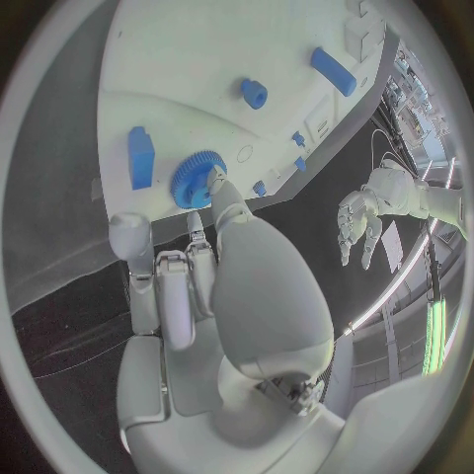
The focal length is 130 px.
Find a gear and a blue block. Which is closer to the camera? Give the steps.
Gear: pixel (197, 180), depth ≈ 11.5 cm
Blue block: pixel (141, 157), depth ≈ 5.4 cm
Compare the depths: 5.4 < 11.5
Answer: blue block
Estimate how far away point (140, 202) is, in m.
0.107
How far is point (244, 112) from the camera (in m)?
0.087
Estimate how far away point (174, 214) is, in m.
0.164
